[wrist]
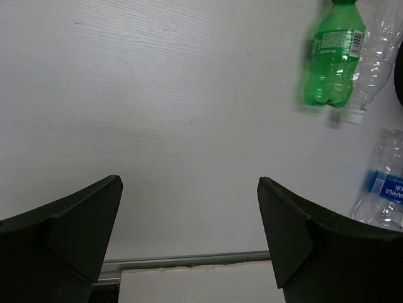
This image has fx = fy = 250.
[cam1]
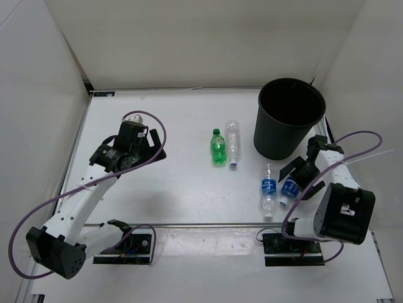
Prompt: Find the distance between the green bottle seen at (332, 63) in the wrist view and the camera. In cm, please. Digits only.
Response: 32.8

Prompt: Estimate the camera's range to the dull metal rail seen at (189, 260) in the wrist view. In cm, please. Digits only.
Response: 37.9

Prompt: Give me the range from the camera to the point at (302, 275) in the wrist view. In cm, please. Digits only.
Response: 8.5

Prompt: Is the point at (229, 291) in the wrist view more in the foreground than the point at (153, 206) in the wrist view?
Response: Nope

